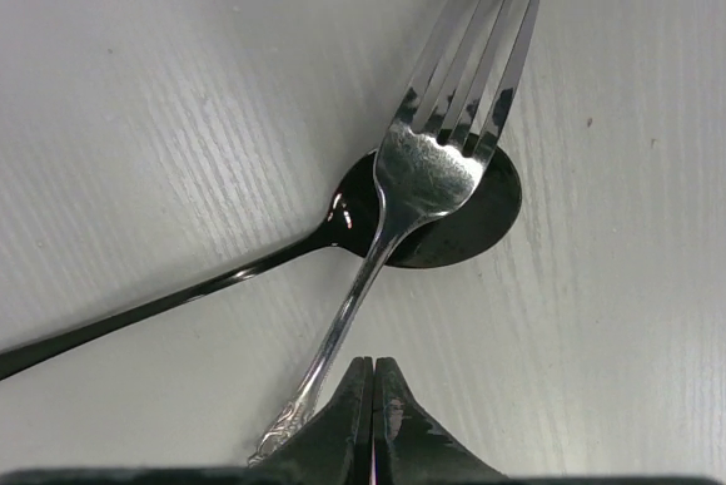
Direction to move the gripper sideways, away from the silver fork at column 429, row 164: left.
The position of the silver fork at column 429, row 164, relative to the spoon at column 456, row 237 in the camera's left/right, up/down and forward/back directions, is 0.3 inches to the left, 0.6 inches up and 0.6 inches back.
